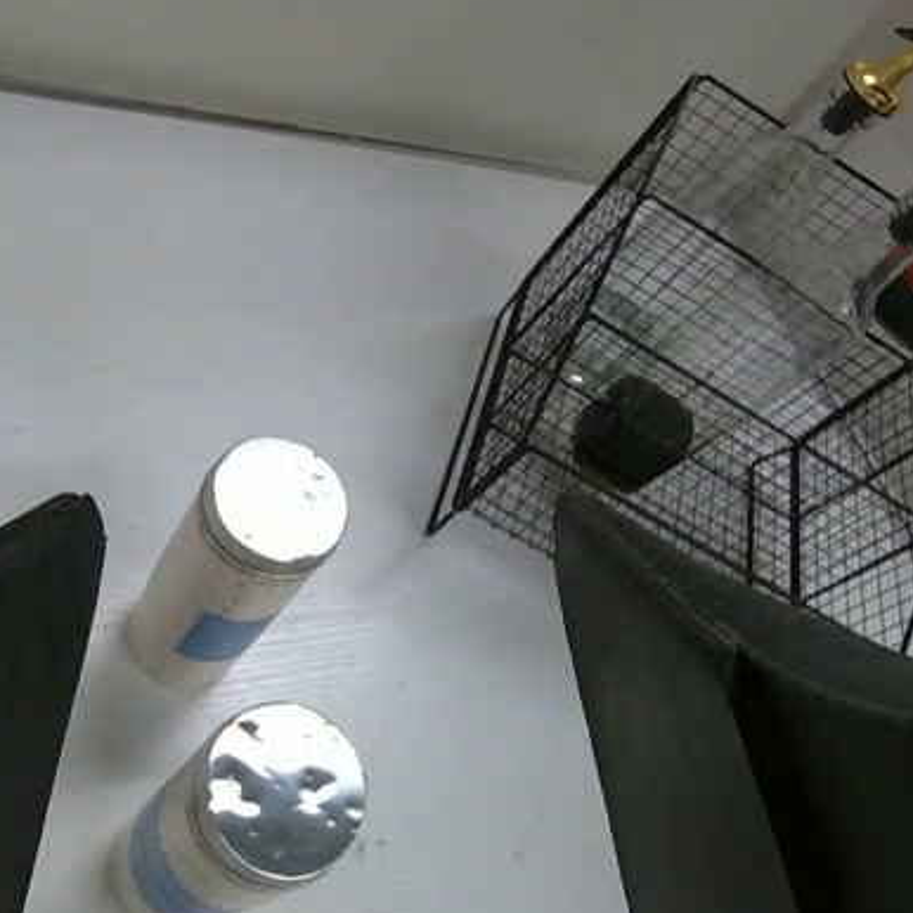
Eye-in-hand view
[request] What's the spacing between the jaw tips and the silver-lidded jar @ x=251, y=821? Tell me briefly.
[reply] Measured from the fingertips, the silver-lidded jar @ x=251, y=821 is 0.190 m away.
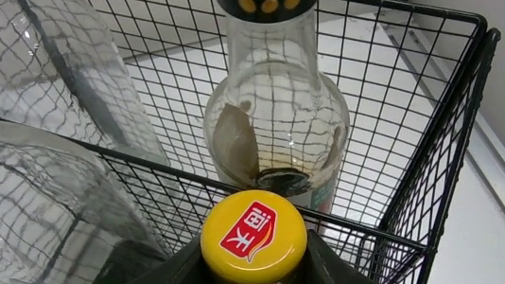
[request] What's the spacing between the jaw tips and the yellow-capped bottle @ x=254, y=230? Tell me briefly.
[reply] Measured from the fingertips, the yellow-capped bottle @ x=254, y=230 is 0.031 m away.
